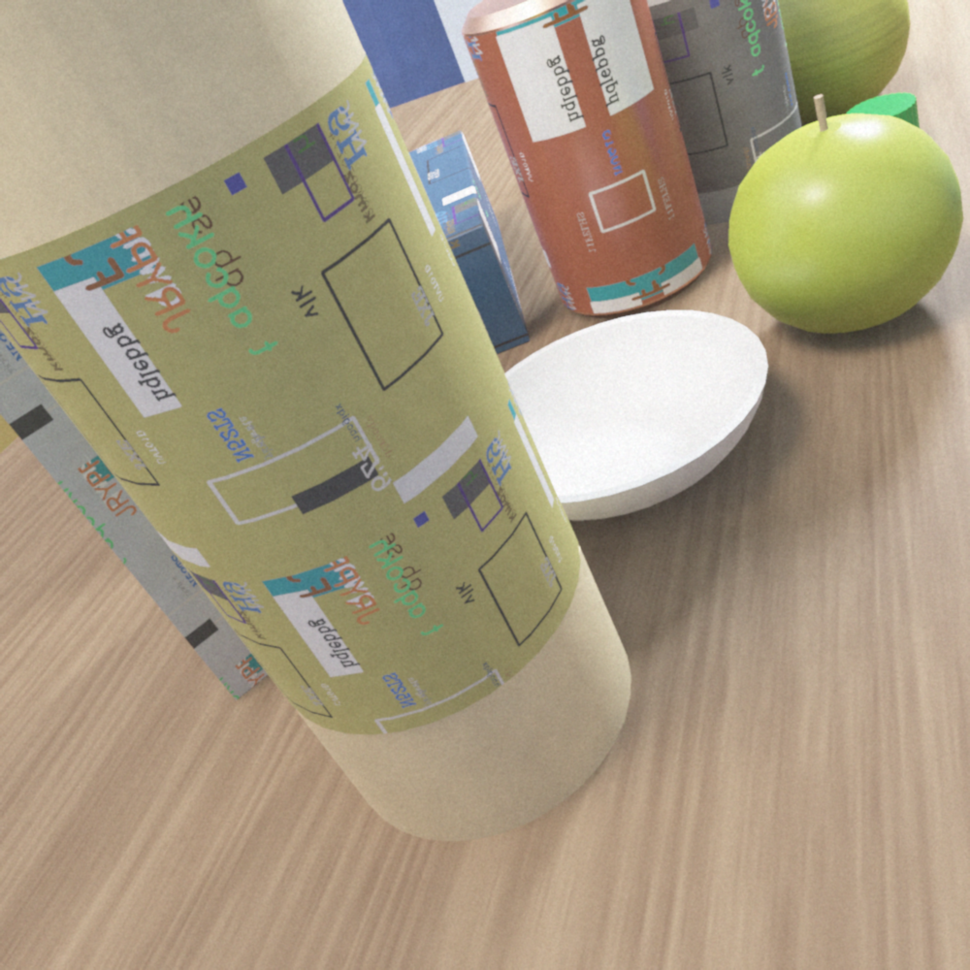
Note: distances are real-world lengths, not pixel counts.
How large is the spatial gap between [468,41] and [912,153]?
15.7 cm

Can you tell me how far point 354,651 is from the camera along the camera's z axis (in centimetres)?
17.0

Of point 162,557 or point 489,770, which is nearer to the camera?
point 489,770

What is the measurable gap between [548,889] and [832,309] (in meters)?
0.188

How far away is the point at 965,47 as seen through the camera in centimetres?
45.6

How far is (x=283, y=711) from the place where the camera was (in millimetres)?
263

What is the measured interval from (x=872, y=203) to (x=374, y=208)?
0.581ft

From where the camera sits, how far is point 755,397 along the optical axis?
0.251m

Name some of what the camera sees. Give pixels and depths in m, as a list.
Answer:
- bowl [638,406]: 0.309 m

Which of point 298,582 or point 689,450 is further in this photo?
point 689,450

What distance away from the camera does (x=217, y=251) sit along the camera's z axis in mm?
128

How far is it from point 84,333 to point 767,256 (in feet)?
0.691

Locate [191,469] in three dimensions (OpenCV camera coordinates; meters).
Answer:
(-0.047, -0.002, 0.147)

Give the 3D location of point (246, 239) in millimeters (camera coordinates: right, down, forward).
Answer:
(-34, -35, 129)

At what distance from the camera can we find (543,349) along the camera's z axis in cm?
32.0

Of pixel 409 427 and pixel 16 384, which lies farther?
pixel 16 384

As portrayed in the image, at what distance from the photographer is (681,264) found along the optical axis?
359mm

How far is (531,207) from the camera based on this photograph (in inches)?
14.20
